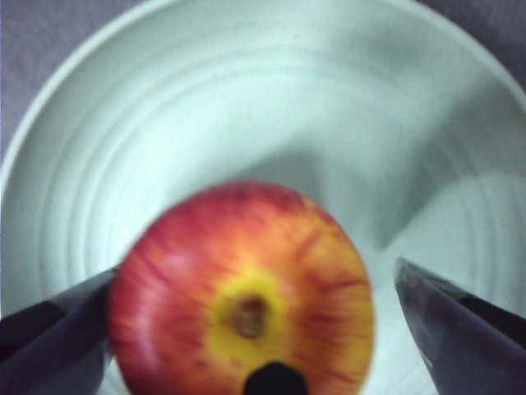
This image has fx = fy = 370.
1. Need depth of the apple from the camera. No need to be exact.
8 centimetres.
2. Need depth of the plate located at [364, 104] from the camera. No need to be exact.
13 centimetres.
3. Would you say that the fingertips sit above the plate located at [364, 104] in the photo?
No.
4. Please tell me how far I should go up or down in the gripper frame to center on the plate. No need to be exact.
6 centimetres up.
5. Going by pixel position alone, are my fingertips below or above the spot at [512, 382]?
Above.
